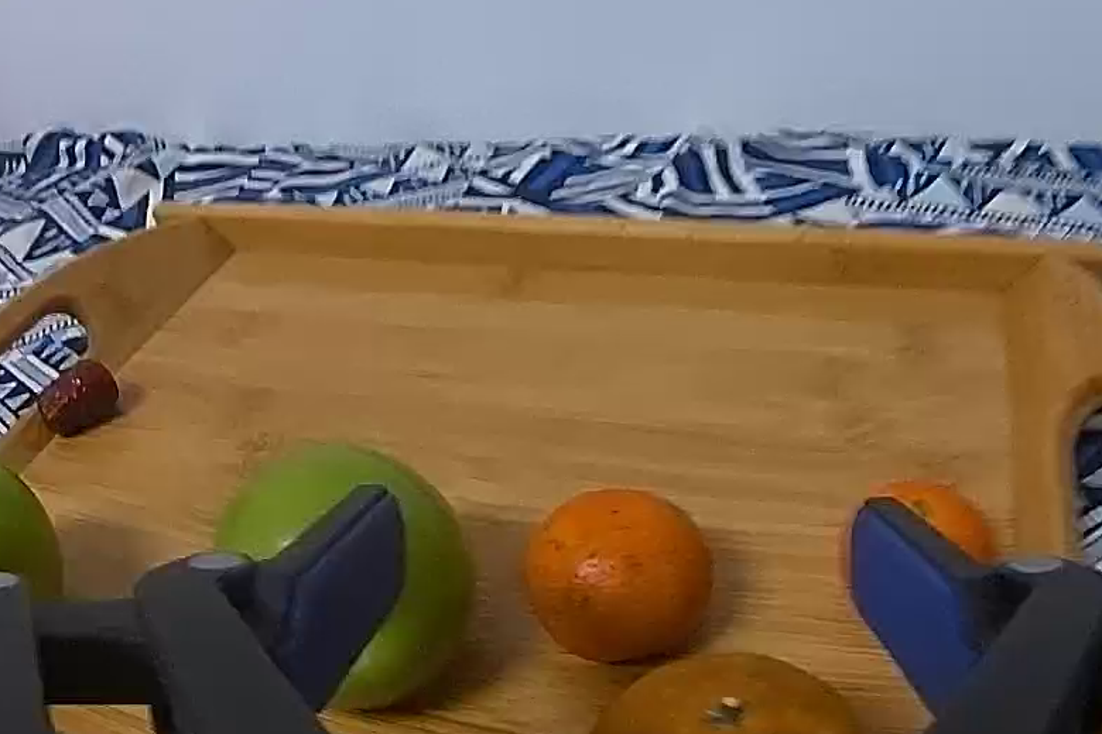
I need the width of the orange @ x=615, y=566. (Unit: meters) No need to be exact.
0.04 meters
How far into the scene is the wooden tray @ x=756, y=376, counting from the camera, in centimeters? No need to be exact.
31 centimeters
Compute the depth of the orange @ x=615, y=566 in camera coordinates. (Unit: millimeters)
211 millimeters
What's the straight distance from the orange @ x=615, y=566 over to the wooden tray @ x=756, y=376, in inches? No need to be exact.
4 inches
